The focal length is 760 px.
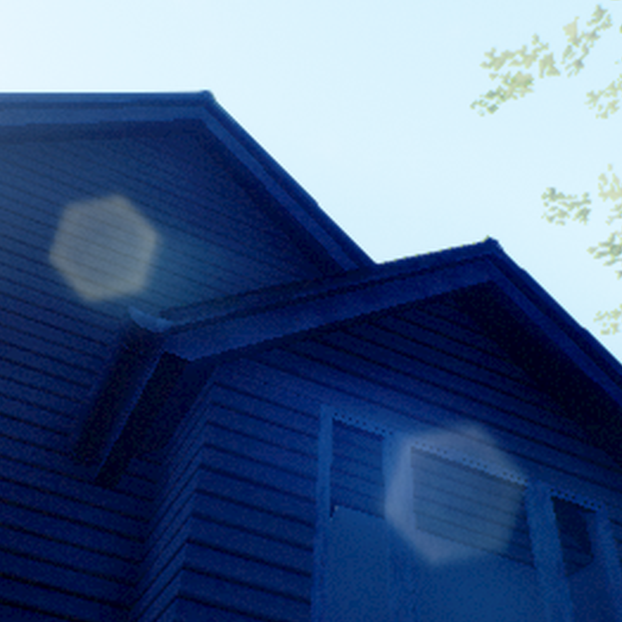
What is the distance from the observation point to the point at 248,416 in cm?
501

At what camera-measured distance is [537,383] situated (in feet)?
22.1

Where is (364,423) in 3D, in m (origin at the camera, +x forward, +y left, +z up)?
(5.45, -0.37, -0.82)

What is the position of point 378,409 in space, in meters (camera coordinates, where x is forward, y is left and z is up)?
(5.63, -0.49, -0.74)

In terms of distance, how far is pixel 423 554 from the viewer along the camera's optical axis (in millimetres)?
10320

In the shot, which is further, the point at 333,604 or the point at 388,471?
the point at 333,604

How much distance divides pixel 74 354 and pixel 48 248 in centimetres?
118

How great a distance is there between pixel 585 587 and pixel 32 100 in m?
6.70

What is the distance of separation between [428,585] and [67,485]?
6.15m

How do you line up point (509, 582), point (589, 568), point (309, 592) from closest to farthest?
point (309, 592) → point (589, 568) → point (509, 582)

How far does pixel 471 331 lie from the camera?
22.3 ft

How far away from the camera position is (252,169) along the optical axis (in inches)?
320

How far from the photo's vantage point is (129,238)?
23.7 feet

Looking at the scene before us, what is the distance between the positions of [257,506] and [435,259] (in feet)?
8.38

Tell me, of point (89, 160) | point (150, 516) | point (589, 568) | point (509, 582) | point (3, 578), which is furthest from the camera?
point (509, 582)

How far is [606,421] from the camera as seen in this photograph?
6471 millimetres

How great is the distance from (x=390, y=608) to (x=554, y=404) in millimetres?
2810

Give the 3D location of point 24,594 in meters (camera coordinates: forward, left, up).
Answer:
(4.70, 1.86, -1.85)

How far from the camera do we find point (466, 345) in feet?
21.7

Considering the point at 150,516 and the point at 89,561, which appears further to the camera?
the point at 150,516

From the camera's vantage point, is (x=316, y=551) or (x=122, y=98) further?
(x=122, y=98)

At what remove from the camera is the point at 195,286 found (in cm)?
723

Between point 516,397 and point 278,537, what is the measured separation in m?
2.80
